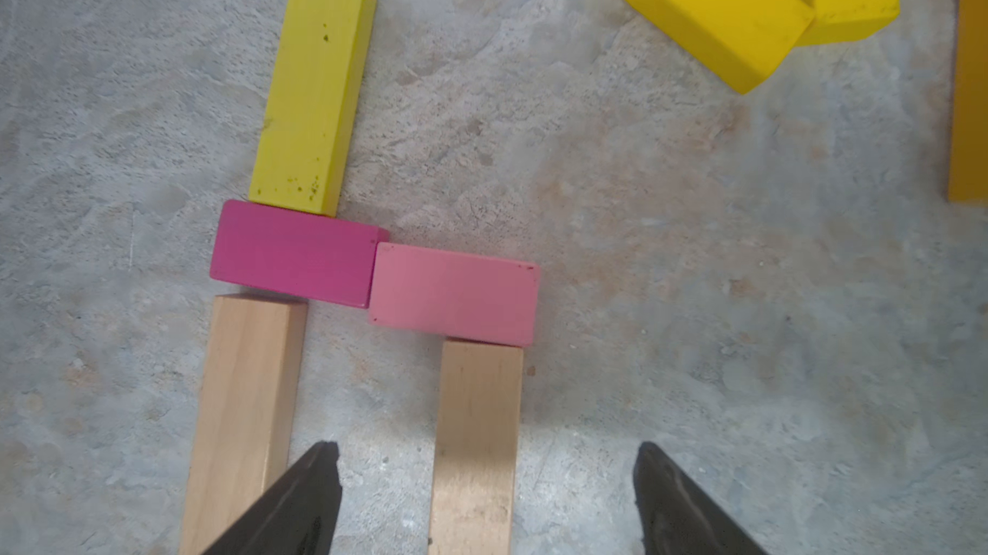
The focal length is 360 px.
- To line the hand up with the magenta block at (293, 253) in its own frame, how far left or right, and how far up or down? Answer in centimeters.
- It's 7.2 cm left and 2.5 cm up.
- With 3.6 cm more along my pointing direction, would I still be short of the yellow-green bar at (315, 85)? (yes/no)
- yes
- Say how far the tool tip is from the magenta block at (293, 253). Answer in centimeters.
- 9.7 cm away.
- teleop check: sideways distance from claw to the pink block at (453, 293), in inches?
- Estimate: 0.5 in left.
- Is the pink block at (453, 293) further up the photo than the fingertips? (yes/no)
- Yes.
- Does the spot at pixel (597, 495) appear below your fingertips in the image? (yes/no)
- Yes.
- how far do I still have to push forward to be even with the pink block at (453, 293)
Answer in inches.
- 2.0 in.
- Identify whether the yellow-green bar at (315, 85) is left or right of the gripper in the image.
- My answer: left.
